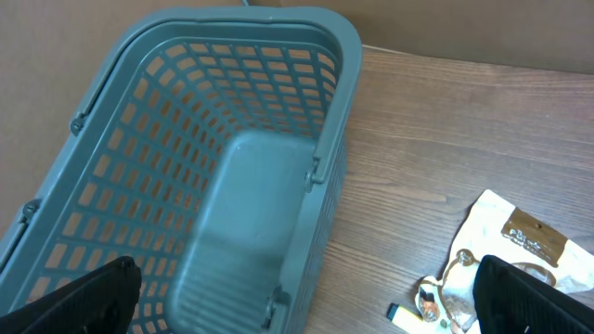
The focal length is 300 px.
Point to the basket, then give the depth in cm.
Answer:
(233, 121), 54.7 cm

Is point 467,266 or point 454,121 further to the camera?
point 454,121

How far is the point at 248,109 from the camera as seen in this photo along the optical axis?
1.678 ft

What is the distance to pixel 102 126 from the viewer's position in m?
0.34

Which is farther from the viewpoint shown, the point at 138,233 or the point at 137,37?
the point at 138,233

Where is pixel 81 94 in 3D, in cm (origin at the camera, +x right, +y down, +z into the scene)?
(-29.9, -10.2, 41.1)

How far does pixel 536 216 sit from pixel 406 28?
1.203 feet

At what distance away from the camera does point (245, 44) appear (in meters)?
0.35

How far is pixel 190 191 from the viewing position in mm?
512

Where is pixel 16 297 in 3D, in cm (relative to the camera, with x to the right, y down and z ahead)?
(-27.4, 12.6, 29.1)

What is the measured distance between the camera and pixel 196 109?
47.7 cm

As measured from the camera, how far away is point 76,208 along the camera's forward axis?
330mm

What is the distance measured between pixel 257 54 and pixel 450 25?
347 millimetres

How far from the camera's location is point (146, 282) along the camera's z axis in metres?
0.08

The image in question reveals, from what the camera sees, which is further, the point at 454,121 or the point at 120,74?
the point at 454,121

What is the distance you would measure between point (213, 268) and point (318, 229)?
1.059 ft

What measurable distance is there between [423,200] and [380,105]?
0.618ft

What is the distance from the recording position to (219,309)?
484mm
